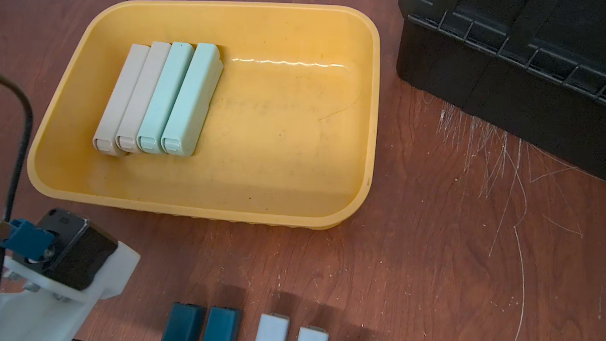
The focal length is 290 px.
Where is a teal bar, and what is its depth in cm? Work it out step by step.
Location: (176, 65)
Endpoints: (147, 152), (181, 42)
Apparent size = √((181 - 147)² + (152 - 42)²) = 115 px
Physical size ≈ 14.4 cm
Depth = focal length × physical size / apparent size = 290 × 14.4 / 115 = 36.3 cm
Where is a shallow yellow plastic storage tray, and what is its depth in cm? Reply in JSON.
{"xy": [278, 166], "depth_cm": 34.6}
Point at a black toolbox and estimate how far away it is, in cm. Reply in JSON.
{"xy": [583, 52], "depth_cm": 23.2}
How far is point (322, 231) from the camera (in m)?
0.320
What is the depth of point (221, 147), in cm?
35.7
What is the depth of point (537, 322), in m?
0.280
